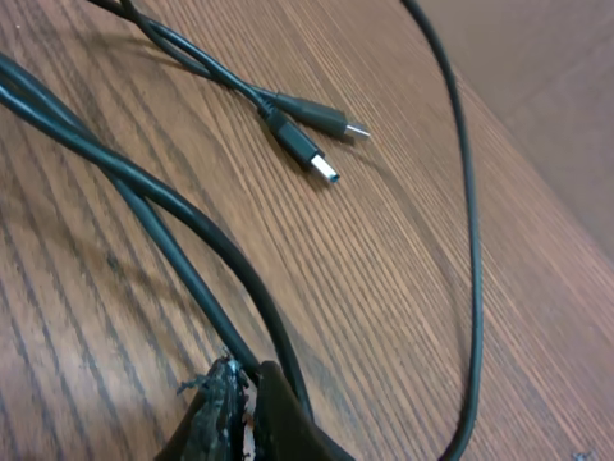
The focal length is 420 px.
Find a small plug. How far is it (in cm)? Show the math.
Pixel: (293, 140)
Endpoints: (264, 111), (334, 181)
Span in the image = sqrt((334 - 264)**2 + (181 - 111)**2) = 99 px
True span ~ 4.5 cm
Depth = focal length * true span / span in the image = 420 * 4.5 / 99 = 19.1 cm
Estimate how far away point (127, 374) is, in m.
0.112
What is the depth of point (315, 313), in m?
0.150
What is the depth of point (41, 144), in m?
0.139
